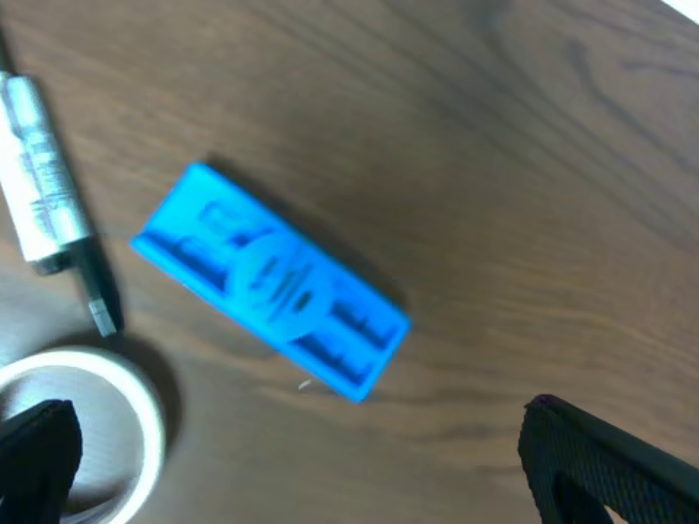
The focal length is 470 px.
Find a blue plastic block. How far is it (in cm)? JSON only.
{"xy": [216, 239], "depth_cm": 23.4}
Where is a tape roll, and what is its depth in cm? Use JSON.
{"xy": [83, 358], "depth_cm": 21.5}
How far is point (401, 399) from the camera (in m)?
0.272
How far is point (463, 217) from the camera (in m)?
0.286
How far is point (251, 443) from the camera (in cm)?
25.3
